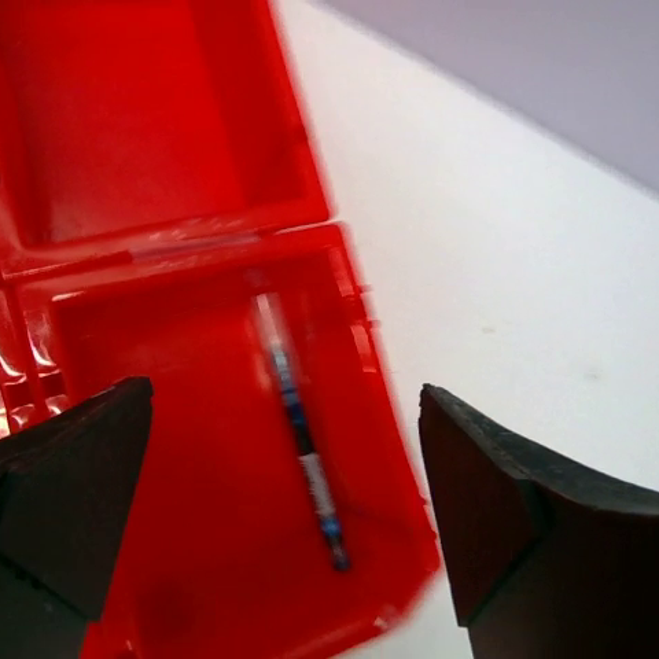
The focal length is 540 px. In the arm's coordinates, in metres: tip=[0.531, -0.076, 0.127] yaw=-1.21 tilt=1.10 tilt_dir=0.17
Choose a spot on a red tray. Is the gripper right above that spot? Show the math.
Red tray: at (94, 184)
Spot straight below the gripper: (209, 410)
Offset right in the image ~ -0.059 m
Offset up in the image ~ 0.105 m
Image right, in the arm's axes = (cos(yaw), sin(yaw)) = (cos(-1.21), sin(-1.21)) = (0.353, -0.936)
Image up, in the arm's axes = (-sin(yaw), cos(yaw)) = (0.936, 0.353)
Move = offset right * image right + offset up * image up = -0.059 * (0.353, -0.936) + 0.105 * (0.936, 0.353) = (0.077, 0.092) m
Goal = tip + move = (0.531, -0.076) + (0.077, 0.092) = (0.608, 0.016) m
Length of the move = sqrt(0.077**2 + 0.092**2) = 0.120 m
Lined up (within 0.02 m)? 0.120 >= 0.02, so no
